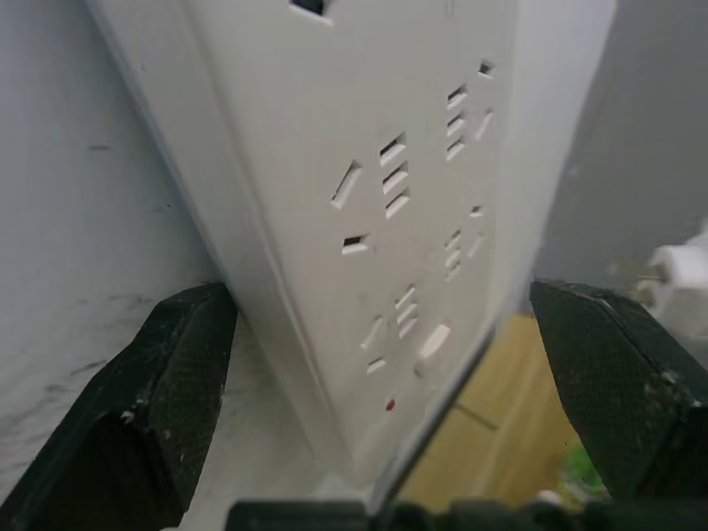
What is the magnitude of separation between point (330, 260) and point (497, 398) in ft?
1.366

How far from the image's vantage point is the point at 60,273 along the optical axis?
2.86 inches

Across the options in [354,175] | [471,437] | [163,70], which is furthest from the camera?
[471,437]

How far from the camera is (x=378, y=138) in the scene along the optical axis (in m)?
0.085

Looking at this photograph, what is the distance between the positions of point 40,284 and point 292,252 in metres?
0.041

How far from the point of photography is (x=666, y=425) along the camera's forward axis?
0.060m

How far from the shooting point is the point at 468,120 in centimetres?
10.8

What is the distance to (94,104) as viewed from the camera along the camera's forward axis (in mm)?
67

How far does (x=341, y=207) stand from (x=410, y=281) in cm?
4.1

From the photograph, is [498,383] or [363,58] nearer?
[363,58]

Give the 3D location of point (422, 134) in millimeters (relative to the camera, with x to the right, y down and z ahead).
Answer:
(15, -28, 96)

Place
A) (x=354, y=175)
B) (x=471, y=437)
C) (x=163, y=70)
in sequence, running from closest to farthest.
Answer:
(x=163, y=70), (x=354, y=175), (x=471, y=437)

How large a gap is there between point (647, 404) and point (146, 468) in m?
0.074

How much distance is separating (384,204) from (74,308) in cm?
6.1

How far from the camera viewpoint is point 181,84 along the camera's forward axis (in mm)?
61

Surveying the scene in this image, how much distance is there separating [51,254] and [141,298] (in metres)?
0.016

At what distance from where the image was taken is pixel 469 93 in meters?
0.104

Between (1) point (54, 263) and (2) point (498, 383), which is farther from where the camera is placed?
(2) point (498, 383)

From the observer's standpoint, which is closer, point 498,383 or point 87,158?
point 87,158

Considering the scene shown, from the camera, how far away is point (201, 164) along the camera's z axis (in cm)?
6.8

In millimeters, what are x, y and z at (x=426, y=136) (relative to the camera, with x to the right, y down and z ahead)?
(16, -28, 98)

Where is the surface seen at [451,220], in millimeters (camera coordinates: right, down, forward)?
(28, -12, 124)

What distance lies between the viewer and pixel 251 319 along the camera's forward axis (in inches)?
3.69
